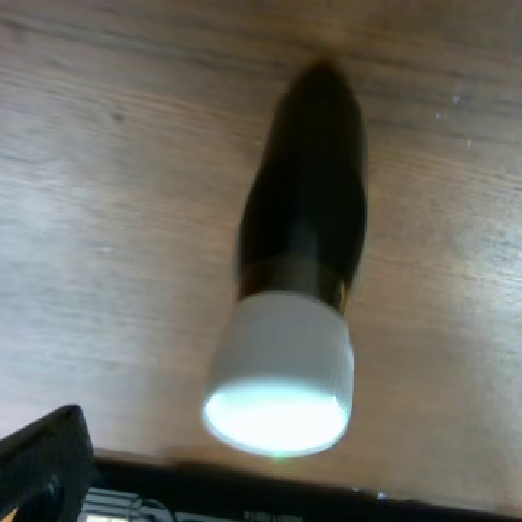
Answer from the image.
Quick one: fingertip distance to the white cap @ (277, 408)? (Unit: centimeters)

1.2 centimeters

